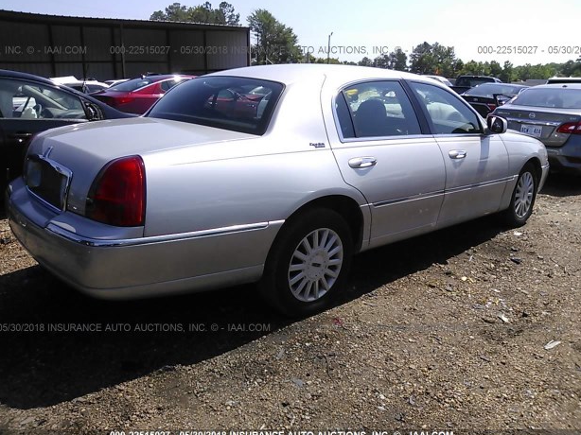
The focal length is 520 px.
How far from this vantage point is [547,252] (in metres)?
4.96

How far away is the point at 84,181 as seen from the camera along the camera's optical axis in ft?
8.83

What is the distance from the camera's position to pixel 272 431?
7.91 ft

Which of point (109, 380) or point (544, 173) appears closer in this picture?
point (109, 380)

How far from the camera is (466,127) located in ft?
15.1

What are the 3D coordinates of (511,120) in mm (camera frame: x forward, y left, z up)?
(7883, -3351, 1472)

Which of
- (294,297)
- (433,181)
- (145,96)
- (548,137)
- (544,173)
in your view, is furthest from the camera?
(145,96)

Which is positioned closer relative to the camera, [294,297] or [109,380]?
[109,380]

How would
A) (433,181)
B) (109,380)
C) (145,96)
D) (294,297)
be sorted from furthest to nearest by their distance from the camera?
(145,96), (433,181), (294,297), (109,380)

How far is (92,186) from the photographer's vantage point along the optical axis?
265 cm

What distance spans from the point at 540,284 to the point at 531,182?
5.49 ft

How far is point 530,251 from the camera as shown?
4.96 metres

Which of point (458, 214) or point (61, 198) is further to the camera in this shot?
point (458, 214)

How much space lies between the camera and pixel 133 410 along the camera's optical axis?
2.49 meters

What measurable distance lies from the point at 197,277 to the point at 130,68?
30.4 m

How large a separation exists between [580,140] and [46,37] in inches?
1040

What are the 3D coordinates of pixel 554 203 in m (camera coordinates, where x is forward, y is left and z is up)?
(6.87, -3.49, 0.18)

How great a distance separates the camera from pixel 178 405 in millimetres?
2554

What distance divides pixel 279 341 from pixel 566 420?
156 centimetres

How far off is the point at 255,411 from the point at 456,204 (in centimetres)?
261

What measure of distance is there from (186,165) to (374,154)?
1420 millimetres

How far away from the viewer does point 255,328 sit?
3.30 meters

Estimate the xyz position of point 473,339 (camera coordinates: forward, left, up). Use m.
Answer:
(3.32, -1.17, -0.78)
